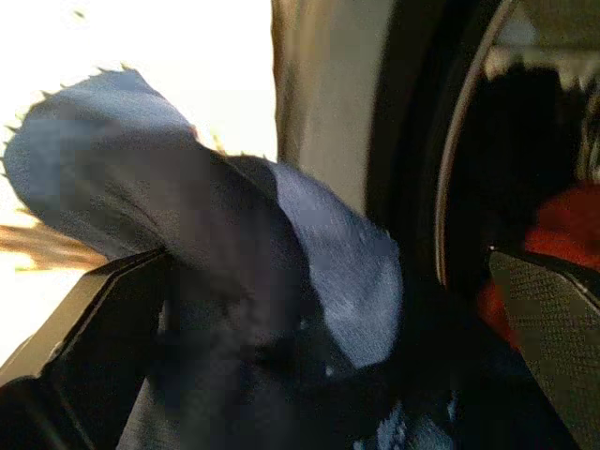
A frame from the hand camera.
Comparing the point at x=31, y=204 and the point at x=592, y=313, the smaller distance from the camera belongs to the point at x=592, y=313.
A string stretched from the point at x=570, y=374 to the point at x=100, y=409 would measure 9.4 centimeters.
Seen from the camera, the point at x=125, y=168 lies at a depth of 9.8 centimeters.
